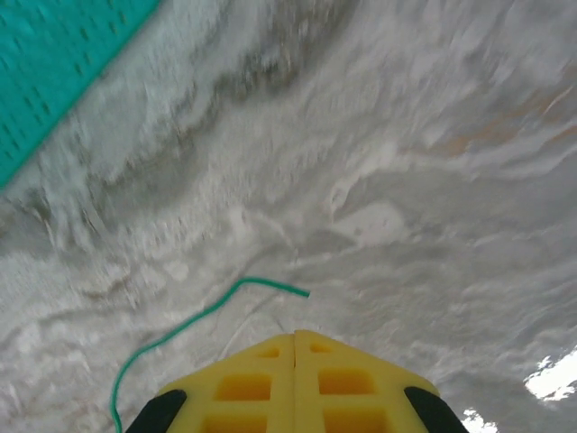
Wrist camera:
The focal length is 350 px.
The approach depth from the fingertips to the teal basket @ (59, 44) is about 15.3 centimetres.
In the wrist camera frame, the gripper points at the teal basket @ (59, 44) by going up.
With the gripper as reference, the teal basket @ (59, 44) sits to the left.
